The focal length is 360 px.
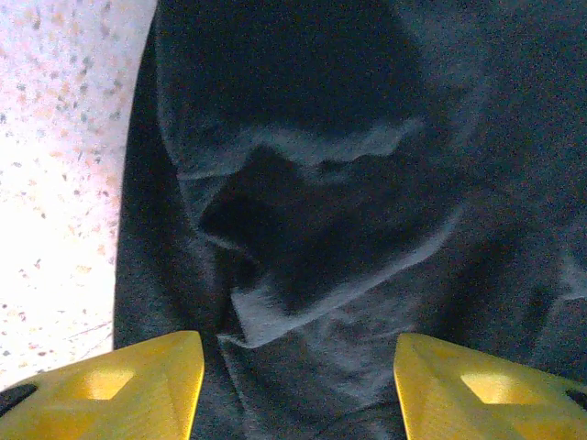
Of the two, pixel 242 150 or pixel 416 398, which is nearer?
pixel 416 398

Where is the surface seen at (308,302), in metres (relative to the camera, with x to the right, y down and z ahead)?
(0.006, 0.034, 0.145)

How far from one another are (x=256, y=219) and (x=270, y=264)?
19 mm

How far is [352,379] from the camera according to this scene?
176mm

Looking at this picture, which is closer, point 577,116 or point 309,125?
point 309,125

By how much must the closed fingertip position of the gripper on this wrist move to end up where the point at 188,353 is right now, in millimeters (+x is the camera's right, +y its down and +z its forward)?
(-26, -3, -11)

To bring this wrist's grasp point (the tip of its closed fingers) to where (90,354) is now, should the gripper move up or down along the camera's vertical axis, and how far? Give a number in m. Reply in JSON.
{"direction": "down", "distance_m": 0.020}

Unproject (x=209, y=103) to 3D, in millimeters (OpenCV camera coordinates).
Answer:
(-28, -39, 119)

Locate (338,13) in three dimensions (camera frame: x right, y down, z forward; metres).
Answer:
(0.016, -0.072, 0.124)

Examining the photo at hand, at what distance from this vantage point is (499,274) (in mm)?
174

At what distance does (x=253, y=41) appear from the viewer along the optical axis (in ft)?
0.39

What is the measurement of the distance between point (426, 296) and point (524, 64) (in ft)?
0.36

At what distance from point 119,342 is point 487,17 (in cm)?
19.4

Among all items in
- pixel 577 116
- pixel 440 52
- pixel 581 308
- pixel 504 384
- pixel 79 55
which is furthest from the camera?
pixel 581 308

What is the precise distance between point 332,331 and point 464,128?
105mm

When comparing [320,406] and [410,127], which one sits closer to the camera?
[410,127]

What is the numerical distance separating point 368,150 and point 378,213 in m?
0.03

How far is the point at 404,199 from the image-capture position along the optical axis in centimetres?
15.3

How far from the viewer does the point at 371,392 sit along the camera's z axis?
0.18 m

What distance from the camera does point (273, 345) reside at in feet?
0.52

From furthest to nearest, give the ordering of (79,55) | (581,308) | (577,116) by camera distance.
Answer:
(581,308) > (577,116) > (79,55)

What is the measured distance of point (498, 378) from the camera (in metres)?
0.07

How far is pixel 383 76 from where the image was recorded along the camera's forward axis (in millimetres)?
134

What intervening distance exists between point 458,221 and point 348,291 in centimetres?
6.1

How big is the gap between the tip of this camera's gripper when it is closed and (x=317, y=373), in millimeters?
87

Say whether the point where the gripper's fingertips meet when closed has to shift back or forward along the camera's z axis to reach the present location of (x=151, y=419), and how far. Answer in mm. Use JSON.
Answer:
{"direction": "back", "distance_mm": 30}

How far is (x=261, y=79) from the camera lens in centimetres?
12.3
